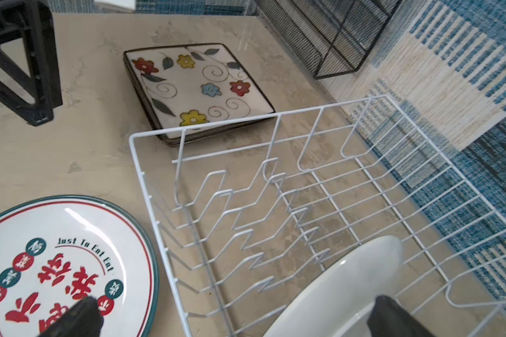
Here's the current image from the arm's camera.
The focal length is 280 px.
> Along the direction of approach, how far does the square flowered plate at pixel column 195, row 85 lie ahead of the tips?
Roughly 44.0 centimetres.
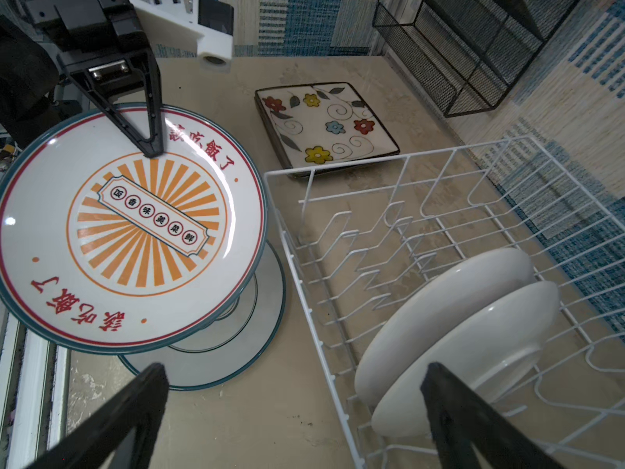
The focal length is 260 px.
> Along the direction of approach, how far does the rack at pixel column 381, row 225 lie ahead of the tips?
Roughly 32.7 centimetres.
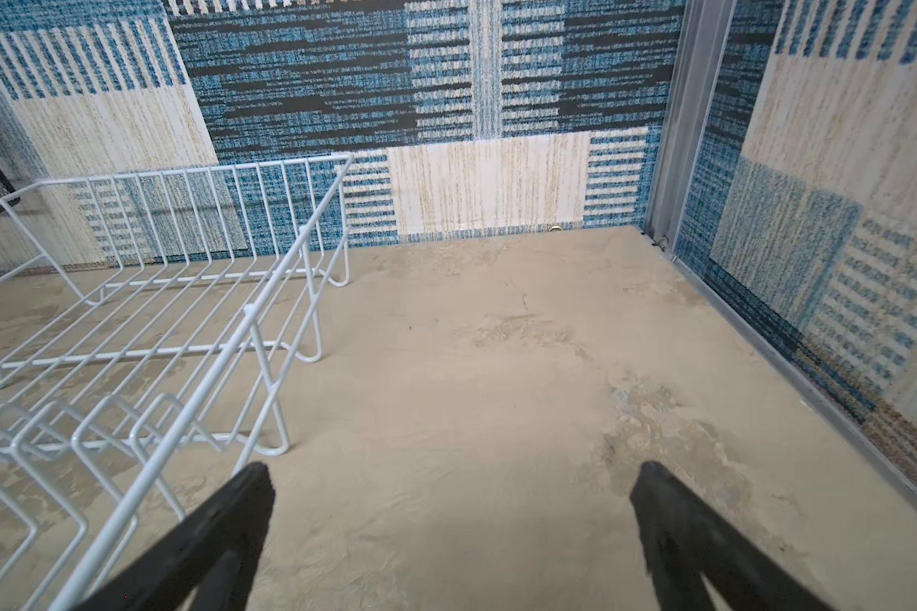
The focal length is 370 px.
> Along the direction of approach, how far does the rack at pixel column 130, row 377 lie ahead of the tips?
Roughly 17.7 centimetres.
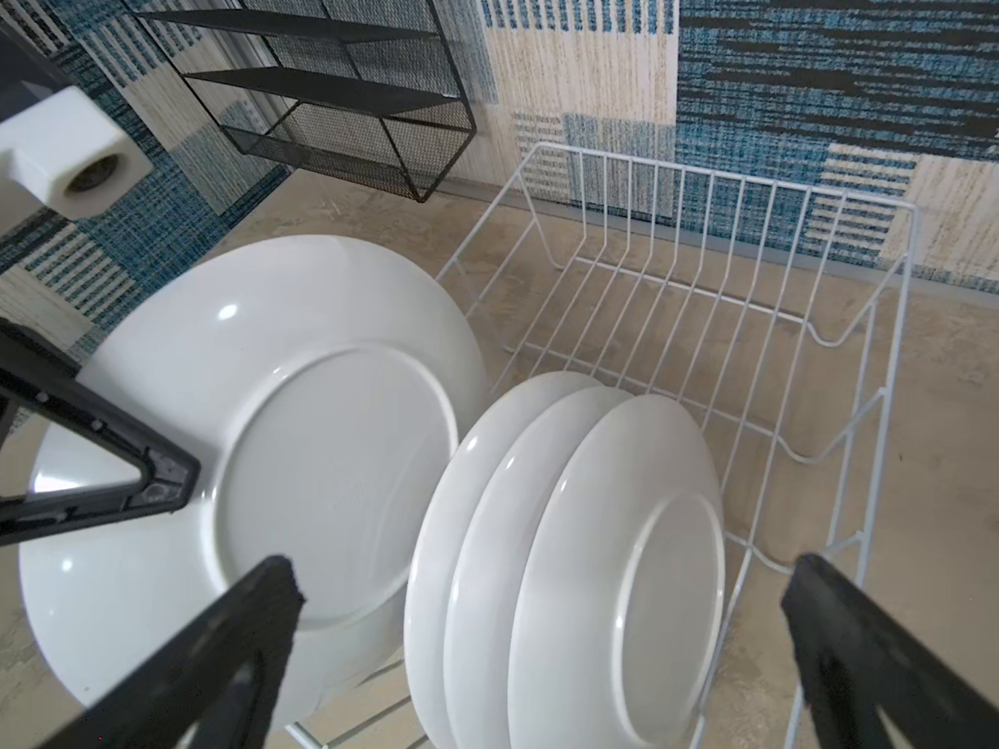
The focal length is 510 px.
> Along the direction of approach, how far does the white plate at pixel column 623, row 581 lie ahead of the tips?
Roughly 8.8 centimetres.
